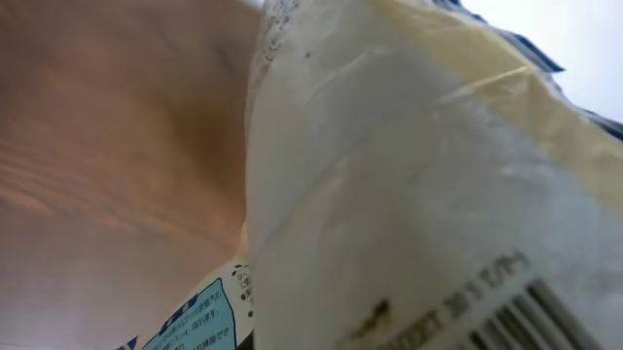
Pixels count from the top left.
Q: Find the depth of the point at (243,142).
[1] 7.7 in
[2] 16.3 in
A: 2
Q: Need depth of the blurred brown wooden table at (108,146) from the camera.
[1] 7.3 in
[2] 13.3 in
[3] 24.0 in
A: 2
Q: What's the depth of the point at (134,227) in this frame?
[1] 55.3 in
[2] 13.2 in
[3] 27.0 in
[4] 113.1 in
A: 2
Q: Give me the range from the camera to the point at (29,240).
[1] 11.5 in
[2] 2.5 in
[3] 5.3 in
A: 1
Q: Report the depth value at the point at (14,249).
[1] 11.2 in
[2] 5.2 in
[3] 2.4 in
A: 1
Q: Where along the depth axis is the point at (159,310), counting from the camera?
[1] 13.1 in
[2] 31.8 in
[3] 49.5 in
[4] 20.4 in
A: 1
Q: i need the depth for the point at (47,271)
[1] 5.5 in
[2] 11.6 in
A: 2
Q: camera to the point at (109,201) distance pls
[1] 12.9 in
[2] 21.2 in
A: 1
